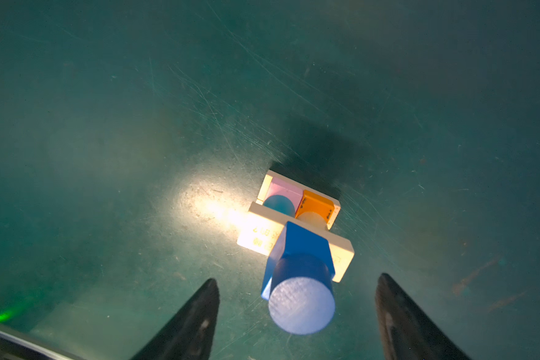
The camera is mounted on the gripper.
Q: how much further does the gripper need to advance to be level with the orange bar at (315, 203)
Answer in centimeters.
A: ~8 centimetres
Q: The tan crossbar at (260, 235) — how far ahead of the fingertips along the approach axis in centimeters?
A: ~4 centimetres
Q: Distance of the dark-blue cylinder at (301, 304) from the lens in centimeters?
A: ~8 centimetres
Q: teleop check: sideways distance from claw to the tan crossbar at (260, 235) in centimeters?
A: 2 centimetres to the left
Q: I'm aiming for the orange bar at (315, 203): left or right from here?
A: right
